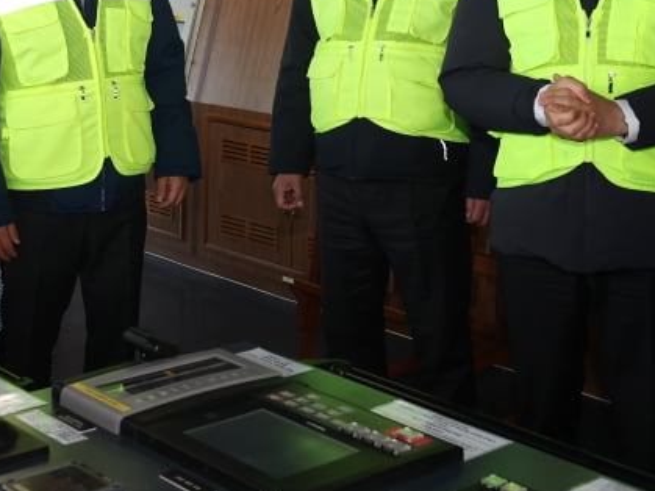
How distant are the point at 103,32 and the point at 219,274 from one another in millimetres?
2444

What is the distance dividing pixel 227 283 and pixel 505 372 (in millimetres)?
1479

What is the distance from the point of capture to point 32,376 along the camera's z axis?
2.74 meters

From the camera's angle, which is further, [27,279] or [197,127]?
[197,127]

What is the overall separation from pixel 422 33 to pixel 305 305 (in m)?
1.51

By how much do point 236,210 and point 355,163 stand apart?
1994 millimetres

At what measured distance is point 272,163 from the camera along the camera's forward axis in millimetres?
3153

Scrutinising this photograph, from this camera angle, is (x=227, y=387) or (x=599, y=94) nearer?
(x=227, y=387)

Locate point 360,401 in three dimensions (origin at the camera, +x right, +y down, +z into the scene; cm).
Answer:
(4, 19, 140)

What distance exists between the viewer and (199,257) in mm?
5007

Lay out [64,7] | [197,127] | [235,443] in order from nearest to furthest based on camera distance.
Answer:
1. [235,443]
2. [64,7]
3. [197,127]

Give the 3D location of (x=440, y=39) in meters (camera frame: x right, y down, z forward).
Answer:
(0.28, -0.52, 2.82)

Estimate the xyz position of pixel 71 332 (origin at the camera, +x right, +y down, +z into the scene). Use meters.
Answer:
(-0.93, 0.31, 4.08)

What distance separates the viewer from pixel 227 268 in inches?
193

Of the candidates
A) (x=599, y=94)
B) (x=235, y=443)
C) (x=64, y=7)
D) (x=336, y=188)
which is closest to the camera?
(x=235, y=443)

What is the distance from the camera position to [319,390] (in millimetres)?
1406

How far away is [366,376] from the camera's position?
1.54 metres

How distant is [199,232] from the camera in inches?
196

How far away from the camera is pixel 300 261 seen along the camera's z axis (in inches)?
181

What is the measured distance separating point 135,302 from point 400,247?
0.68 metres

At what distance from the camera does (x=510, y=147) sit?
2285mm

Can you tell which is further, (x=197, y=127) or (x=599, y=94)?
(x=197, y=127)

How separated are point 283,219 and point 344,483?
3483mm
